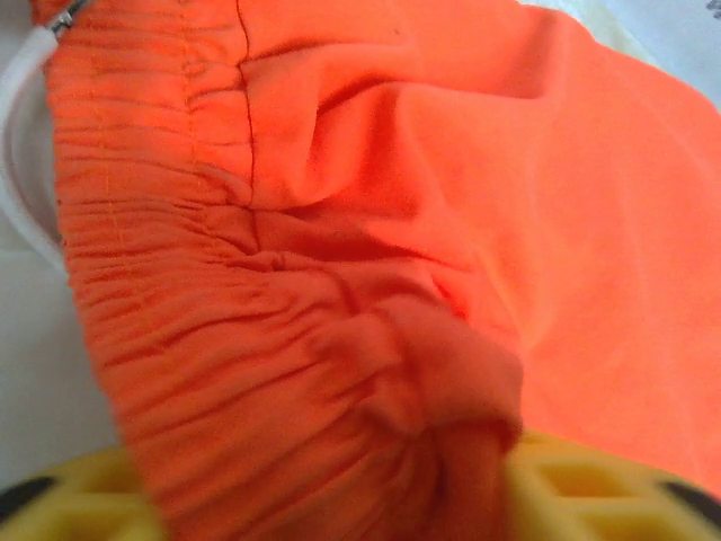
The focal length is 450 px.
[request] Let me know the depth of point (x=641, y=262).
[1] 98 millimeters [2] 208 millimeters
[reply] 2
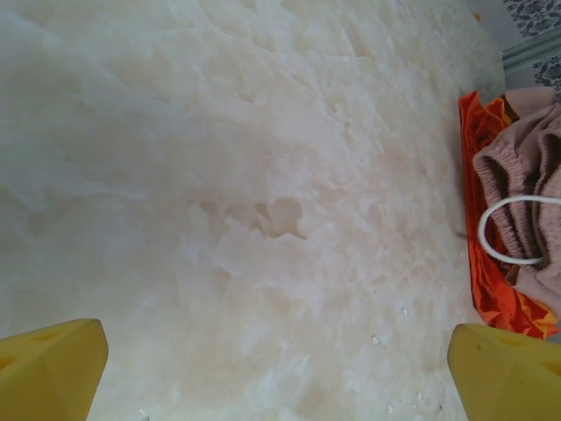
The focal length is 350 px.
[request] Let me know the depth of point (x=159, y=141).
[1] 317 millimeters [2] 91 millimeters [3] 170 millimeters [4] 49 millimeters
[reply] 3
